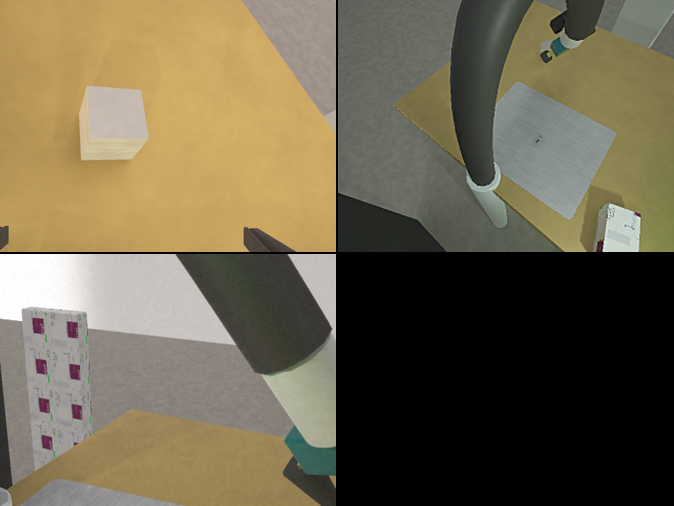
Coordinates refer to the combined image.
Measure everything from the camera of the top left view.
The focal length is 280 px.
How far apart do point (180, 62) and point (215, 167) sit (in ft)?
0.362

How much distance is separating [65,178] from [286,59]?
7.142ft

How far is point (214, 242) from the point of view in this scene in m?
0.203

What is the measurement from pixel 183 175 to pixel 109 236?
0.242ft

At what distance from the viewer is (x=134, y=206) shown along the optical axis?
19.1 centimetres

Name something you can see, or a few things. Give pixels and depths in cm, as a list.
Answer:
- cube (112, 123): 17.1 cm

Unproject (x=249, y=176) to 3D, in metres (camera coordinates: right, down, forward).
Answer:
(0.070, 0.044, 0.245)

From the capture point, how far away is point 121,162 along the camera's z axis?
202 mm

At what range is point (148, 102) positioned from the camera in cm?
23.8

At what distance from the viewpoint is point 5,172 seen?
0.545ft

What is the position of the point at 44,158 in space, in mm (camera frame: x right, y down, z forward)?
(-83, 22, 180)

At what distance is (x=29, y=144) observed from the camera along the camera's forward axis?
181 mm

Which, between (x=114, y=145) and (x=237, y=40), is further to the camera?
(x=237, y=40)

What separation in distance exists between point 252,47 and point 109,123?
236 mm

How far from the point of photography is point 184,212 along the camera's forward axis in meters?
0.204

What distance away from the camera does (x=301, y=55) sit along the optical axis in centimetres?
219.0
